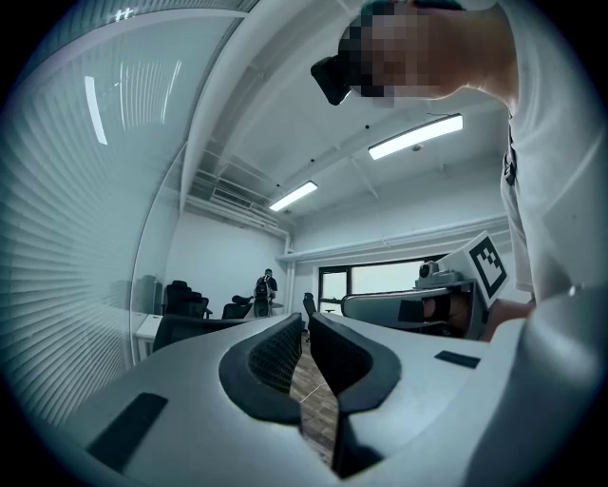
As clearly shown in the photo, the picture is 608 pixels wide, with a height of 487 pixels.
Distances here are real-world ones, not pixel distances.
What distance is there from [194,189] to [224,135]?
4.799 feet

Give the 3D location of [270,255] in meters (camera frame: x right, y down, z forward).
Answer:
(-1.038, 0.402, 4.149)

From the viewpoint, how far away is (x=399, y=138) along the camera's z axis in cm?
134.1

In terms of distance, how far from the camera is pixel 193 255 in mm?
2634

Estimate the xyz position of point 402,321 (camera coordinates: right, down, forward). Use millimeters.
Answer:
(83, 69, 100)

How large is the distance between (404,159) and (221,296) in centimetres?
476.0

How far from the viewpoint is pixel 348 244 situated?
9.764 ft

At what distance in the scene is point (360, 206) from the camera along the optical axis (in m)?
3.201

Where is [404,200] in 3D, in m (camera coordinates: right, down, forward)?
(2.020, -0.852, 2.537)

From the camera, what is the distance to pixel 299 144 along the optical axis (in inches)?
90.29

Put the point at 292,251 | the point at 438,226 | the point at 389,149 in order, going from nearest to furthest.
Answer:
the point at 389,149
the point at 438,226
the point at 292,251

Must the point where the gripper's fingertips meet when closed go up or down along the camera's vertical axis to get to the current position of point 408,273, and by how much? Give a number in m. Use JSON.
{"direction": "down", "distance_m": 0.616}

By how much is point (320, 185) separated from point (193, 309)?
350.6 centimetres

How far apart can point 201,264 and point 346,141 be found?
3808mm

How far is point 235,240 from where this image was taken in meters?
3.454

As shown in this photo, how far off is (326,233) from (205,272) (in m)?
3.037

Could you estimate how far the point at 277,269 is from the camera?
4234 mm

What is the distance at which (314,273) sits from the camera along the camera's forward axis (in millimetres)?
3952

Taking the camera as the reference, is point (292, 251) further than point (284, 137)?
Yes

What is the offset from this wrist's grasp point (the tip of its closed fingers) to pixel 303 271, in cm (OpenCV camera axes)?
(-6.4, 83.0, 407.7)

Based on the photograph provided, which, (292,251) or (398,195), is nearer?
(398,195)

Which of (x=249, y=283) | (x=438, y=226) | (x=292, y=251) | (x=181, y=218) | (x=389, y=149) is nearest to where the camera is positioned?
(x=389, y=149)

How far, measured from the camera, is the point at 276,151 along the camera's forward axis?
245.1 centimetres

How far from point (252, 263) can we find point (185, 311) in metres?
2.010

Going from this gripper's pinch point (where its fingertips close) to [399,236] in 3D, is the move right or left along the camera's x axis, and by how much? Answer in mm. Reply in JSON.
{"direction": "right", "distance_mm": 1685}

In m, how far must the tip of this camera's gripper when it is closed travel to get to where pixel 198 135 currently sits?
2.180

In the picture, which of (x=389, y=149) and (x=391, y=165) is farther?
(x=391, y=165)
